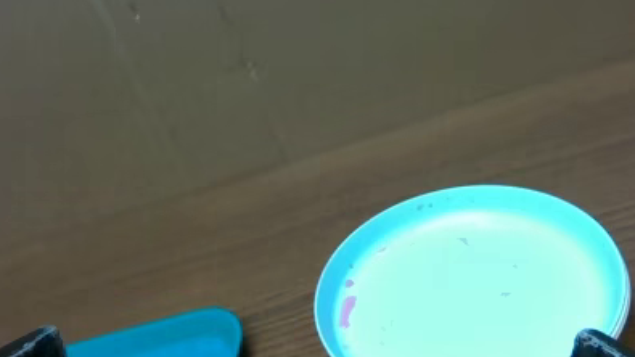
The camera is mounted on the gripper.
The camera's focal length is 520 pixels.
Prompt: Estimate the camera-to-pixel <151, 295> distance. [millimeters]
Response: 509 mm

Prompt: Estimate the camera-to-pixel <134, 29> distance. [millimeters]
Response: 603 mm

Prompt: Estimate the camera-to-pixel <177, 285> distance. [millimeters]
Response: 506 mm

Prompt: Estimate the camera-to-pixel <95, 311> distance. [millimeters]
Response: 523 mm

